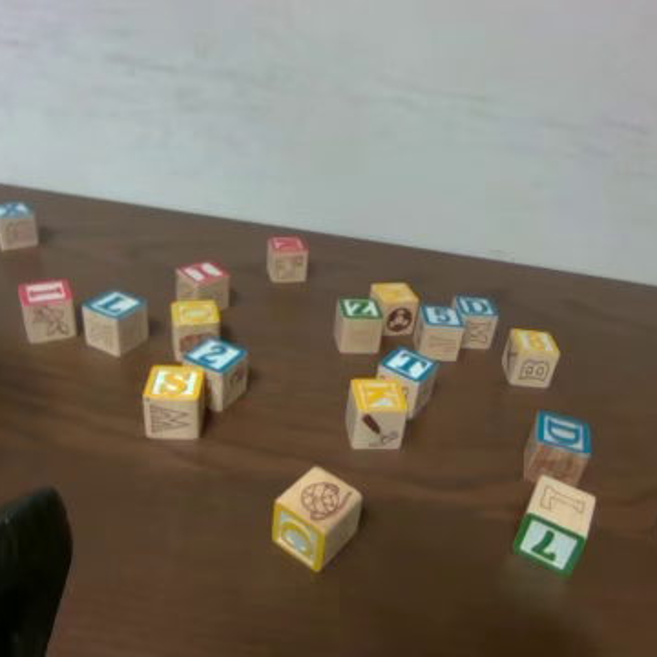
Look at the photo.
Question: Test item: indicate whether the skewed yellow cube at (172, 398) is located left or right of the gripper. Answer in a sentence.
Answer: Horizontally, the skewed yellow cube at (172, 398) is offset from the gripper to the left.

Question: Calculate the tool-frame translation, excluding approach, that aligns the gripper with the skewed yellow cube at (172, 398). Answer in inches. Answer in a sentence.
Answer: The sideways and vertical offset from the gripper's axis to the skewed yellow cube at (172, 398) is 4.1 inches to the left and 3.9 inches down.

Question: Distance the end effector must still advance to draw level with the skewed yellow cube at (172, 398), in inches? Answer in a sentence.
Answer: Projected onto the approach axis, the distance from the fingertips to the skewed yellow cube at (172, 398) comes to 8.0 inches.

